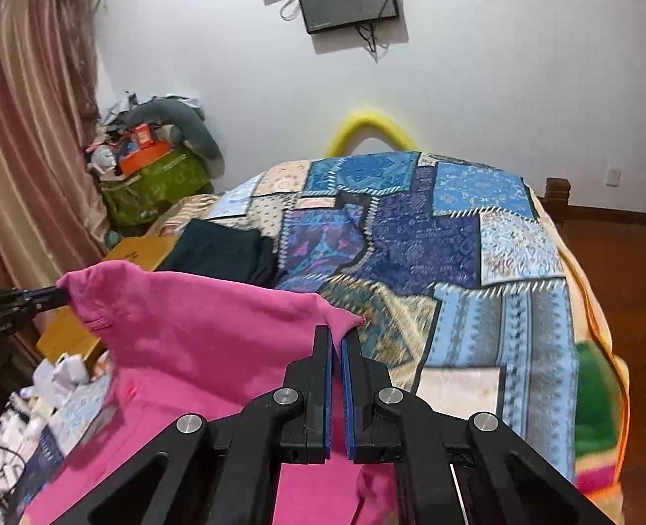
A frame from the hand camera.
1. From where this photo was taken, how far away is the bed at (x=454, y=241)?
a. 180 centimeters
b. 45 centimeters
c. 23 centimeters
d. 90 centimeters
b. 45 centimeters
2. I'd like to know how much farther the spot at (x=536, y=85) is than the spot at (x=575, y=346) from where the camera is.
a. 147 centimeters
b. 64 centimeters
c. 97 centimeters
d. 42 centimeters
b. 64 centimeters
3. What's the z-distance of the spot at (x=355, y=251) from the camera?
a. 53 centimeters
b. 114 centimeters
a. 53 centimeters
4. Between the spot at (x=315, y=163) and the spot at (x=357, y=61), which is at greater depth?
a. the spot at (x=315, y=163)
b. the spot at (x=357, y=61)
b. the spot at (x=357, y=61)
